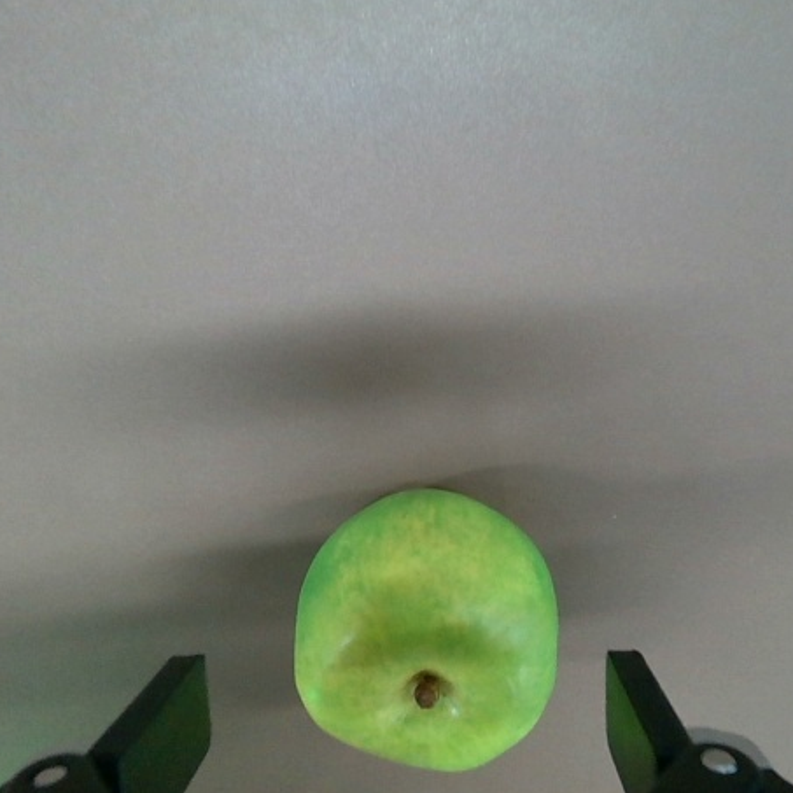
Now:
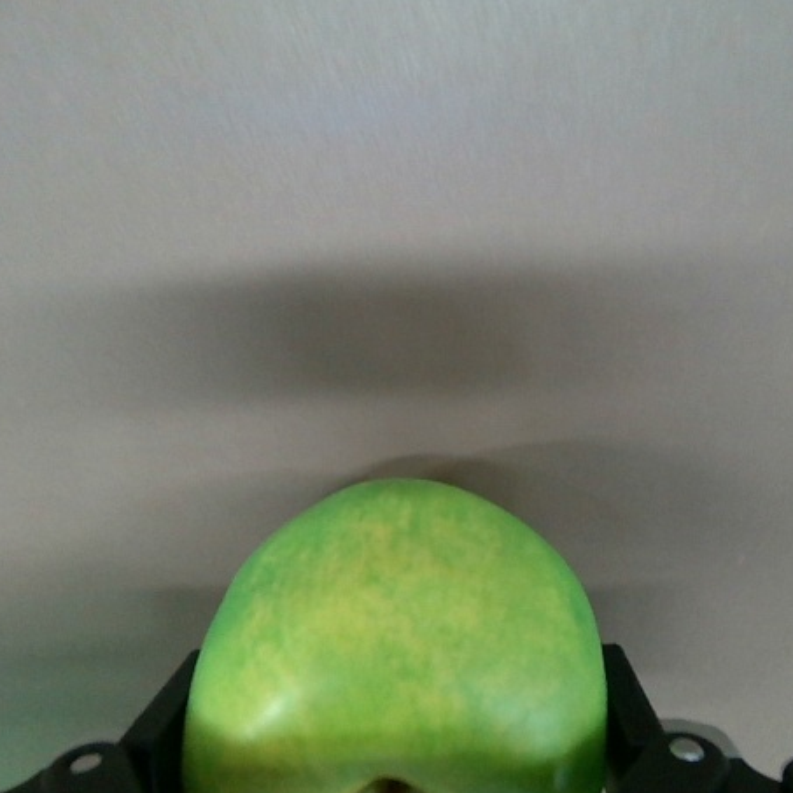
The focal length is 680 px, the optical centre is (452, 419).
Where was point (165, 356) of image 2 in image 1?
[194, 392]
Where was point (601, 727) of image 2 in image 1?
on the gripper
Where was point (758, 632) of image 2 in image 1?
[638, 571]
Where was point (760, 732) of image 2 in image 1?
[650, 650]
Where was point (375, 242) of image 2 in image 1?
[340, 306]
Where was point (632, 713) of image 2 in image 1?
on the gripper
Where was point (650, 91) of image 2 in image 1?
[517, 199]
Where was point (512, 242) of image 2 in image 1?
[434, 301]
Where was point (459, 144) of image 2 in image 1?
[393, 239]
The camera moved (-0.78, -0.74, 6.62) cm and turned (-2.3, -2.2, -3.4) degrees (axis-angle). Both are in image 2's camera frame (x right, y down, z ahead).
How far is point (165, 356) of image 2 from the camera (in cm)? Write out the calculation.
In image 1: (194, 392)
Lens distortion: small
Without the rotation = (194, 392) rotated by (2.3, 2.2, 3.4) degrees = (226, 351)
Parallax in x = 226 − 165 = 61 px
Pixels from centre = 226 − 452 = -226 px
Depth = (focal length × move right − pixels from centre × move ahead) / parallax = (680 × (-0.78) − (-226) × 6.62) / 61 = (-530.4 − (-1496.12)) / 61 = 965.72 / 61 = 15.8 cm
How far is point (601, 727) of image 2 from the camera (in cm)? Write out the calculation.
In image 1: it moves with the camera, so can't triangulate
Estimated depth ≈ 11.8 cm
